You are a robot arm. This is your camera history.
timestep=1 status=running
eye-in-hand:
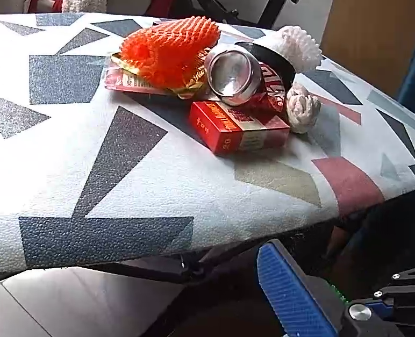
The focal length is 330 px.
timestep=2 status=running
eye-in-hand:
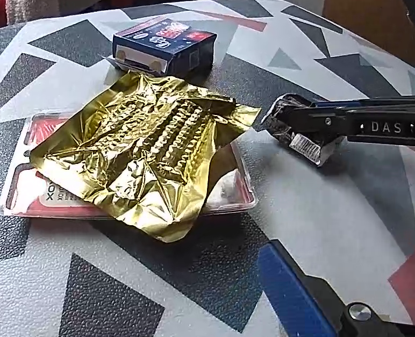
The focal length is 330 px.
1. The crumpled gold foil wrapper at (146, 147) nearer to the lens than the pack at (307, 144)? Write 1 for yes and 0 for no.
1
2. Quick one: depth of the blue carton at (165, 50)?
11.7 in
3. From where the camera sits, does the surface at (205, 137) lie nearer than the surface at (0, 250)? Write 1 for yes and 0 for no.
0
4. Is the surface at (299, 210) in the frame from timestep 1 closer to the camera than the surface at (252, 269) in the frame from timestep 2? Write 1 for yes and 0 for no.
0
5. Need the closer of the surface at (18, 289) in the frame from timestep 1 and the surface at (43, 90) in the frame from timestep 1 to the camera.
the surface at (43, 90) in the frame from timestep 1
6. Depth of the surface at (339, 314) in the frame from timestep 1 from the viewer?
3.2 in
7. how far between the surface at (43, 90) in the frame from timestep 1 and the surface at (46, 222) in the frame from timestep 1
7.5 in
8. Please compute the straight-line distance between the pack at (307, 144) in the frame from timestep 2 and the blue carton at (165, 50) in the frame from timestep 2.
6.1 in
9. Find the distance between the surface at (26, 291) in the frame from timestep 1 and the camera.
23.8 in
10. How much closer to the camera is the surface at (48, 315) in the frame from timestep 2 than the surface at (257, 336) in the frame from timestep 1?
9.6 in
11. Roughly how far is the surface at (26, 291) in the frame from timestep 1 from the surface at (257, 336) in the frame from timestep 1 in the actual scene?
19.9 in
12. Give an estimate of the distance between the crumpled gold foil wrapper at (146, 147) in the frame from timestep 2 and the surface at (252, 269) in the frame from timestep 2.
3.9 in
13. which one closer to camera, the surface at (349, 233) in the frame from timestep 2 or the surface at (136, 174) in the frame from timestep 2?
the surface at (136, 174) in the frame from timestep 2
